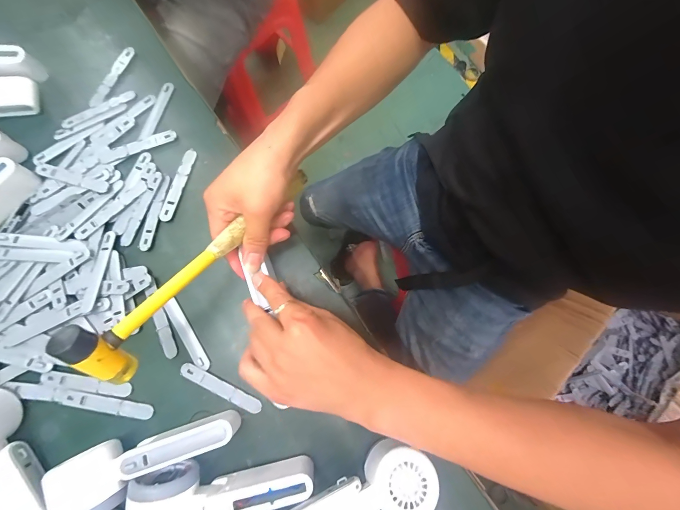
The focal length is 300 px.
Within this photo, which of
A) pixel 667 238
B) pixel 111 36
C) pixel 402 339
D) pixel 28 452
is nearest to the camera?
pixel 667 238

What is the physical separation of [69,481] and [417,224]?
0.51 meters

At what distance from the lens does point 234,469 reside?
307 millimetres

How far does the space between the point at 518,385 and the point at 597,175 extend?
0.38 metres

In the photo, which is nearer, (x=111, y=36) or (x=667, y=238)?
(x=667, y=238)

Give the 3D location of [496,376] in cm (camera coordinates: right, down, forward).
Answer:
(28.0, 21.8, 54.4)

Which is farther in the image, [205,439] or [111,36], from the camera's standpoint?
[111,36]

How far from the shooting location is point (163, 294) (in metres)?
0.26

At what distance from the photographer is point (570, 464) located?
21.7 centimetres

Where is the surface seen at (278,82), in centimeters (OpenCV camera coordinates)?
(-26.0, -73.4, 129.0)

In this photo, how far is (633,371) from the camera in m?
0.64

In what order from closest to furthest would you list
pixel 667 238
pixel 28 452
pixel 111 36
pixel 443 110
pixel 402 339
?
pixel 667 238
pixel 28 452
pixel 111 36
pixel 402 339
pixel 443 110

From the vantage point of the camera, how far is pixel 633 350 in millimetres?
664

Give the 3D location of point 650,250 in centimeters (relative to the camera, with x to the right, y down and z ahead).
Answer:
(28.2, -0.4, 27.6)

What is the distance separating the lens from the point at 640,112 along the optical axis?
0.30 metres

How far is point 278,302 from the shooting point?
268mm

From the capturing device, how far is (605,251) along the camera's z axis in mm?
300

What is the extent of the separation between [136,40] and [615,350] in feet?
3.42

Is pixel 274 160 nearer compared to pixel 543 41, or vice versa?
pixel 274 160

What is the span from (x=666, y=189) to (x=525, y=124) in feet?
0.47

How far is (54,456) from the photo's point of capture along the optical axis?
0.31 metres

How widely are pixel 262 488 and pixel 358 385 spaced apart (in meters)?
0.14

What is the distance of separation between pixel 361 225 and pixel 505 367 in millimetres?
381
